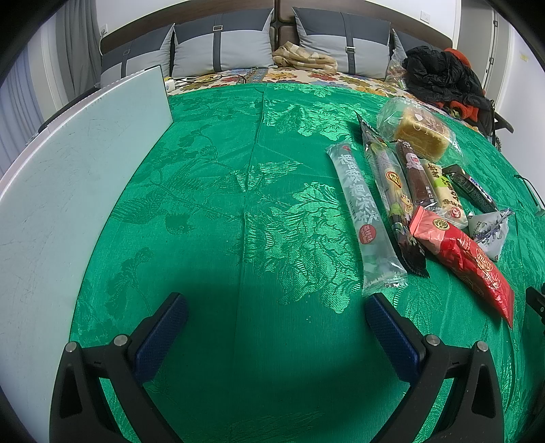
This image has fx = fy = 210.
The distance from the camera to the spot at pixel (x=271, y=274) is 5 inches.
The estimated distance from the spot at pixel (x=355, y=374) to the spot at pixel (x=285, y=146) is 8 inches.
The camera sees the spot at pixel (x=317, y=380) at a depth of 3 inches.
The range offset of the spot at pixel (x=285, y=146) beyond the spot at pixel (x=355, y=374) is 5 inches.
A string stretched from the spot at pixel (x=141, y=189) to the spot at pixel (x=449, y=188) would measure 12 inches.
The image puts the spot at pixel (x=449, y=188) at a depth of 6 inches.
